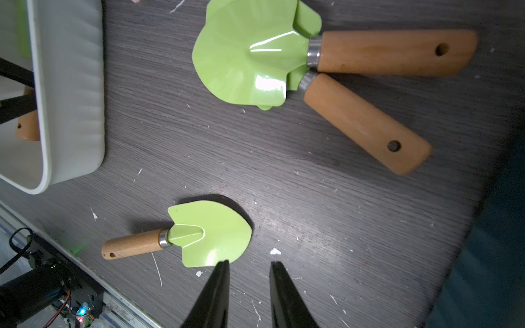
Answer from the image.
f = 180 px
(1) In which direction and by how much should the end effector translate sideways to align with the shovel at (210, 230) in mm? Digits only. Positive means left.
Solution: 46
(2) find the forward offset of the shovel at (210, 230) from the fingertips along the gripper's pointing direction
I need it in mm. Digits only.
Solution: 82
(3) Identify whether the end effector should move up or down in the wrist image to point at the white tray at (73, 120).
Solution: up
